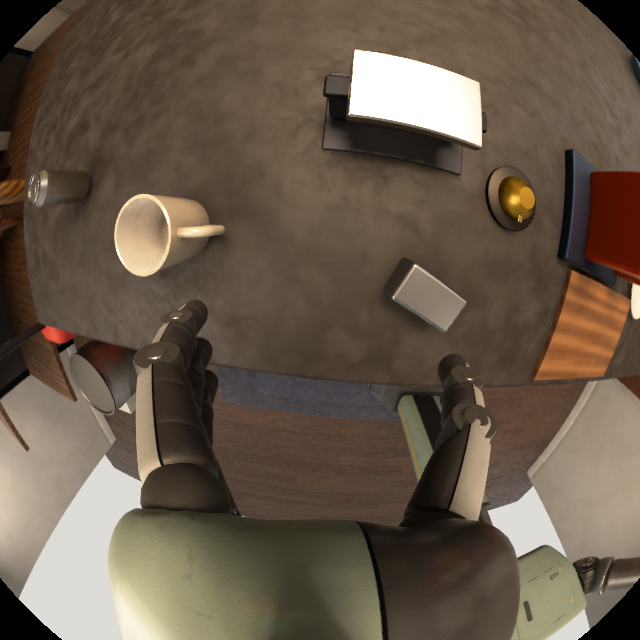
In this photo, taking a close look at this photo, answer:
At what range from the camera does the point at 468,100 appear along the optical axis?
14.7 centimetres

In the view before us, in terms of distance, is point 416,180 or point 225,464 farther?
point 225,464

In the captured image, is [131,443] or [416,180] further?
[131,443]

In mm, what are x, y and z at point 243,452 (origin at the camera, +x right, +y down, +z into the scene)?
(-645, 1117, 1817)

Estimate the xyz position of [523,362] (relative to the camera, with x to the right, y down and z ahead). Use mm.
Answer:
(375, 78, 344)

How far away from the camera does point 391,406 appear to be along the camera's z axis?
121.8cm

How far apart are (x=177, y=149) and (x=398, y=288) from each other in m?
0.349

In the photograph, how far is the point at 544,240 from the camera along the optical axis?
262 millimetres

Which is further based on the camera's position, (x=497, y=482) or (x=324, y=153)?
(x=497, y=482)

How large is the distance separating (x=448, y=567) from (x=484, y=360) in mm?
414

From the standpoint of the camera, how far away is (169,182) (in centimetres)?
26.5

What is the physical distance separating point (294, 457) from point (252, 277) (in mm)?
1889

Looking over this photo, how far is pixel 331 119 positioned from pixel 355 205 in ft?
0.380

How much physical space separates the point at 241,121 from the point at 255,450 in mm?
2087

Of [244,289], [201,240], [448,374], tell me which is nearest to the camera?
[448,374]

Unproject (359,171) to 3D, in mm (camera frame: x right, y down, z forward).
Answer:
(47, -178, 258)

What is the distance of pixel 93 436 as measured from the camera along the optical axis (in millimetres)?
1711

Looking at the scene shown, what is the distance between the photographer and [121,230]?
209 mm

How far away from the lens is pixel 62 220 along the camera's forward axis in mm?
278

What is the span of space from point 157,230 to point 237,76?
9.66 inches

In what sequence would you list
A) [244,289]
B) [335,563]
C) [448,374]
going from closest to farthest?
1. [335,563]
2. [448,374]
3. [244,289]

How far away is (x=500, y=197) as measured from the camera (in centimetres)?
23.8

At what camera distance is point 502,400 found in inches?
59.28
